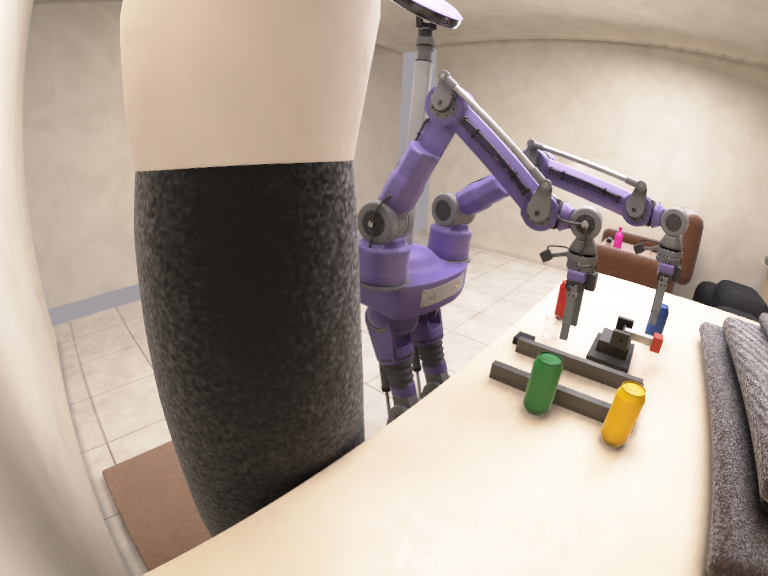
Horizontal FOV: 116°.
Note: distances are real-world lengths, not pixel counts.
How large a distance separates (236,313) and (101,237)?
3502 mm

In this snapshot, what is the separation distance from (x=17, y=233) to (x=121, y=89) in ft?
7.335

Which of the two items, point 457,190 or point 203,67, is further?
point 457,190

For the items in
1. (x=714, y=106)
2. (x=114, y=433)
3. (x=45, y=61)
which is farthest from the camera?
(x=714, y=106)

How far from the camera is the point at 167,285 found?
408 millimetres

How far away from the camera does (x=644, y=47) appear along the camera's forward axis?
287.5 centimetres

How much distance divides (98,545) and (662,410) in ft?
4.867

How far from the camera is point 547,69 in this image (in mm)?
3719

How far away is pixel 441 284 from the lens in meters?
1.089

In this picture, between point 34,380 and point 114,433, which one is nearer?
point 34,380

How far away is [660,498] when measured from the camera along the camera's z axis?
43.5 centimetres

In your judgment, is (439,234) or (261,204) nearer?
(261,204)

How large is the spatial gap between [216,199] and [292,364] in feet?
0.737

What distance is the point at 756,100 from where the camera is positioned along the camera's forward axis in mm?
2198

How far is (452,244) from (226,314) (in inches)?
35.93

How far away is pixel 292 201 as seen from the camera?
41.4 cm

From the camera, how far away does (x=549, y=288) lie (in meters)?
3.669

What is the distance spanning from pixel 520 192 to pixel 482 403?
0.437m

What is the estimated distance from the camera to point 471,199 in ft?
3.683

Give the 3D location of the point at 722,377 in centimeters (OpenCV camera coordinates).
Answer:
(80.9, 21.4, 63.1)

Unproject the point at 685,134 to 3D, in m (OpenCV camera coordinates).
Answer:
(3.218, -1.638, 2.902)

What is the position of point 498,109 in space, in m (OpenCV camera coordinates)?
(1.455, -2.269, 4.296)

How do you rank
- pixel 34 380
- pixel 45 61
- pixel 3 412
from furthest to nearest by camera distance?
pixel 45 61, pixel 34 380, pixel 3 412
